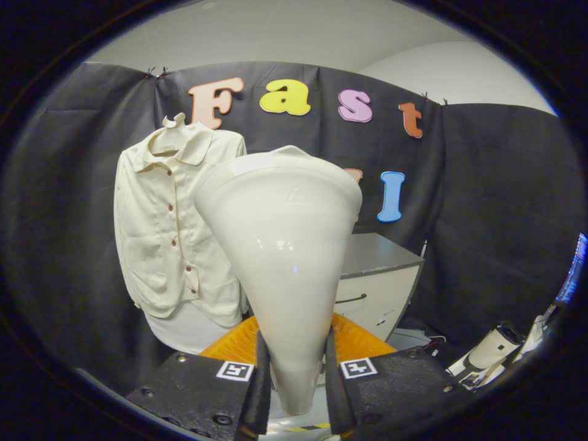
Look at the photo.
Q: From where the camera stands, is point <169, 154> or the garment steamer at <283, 245> closer?
A: The garment steamer at <283, 245>.
Q: I'd like to know the distance between the grey drawer cabinet at <378, 275> and point <444, 285>. Give it in inches.
A: 32.7 inches.
Q: The grey drawer cabinet at <378, 275> closer than 7.8 inches to the lens? Reply YES or NO.
A: NO.
Q: What's the distance to point <182, 253> from the camera position? Give it in inches.
A: 15.8 inches.
Q: 2 inches: is point <227, 345> farther than that from the camera? Reply YES or NO.
A: YES.
Q: What's the spatial distance between point <182, 253> and the garment steamer at <283, 245>? Give it in inches.
A: 15.9 inches.
Q: Estimate how far from the lens point <449, 155> is. Give it in inches.
A: 30.3 inches.
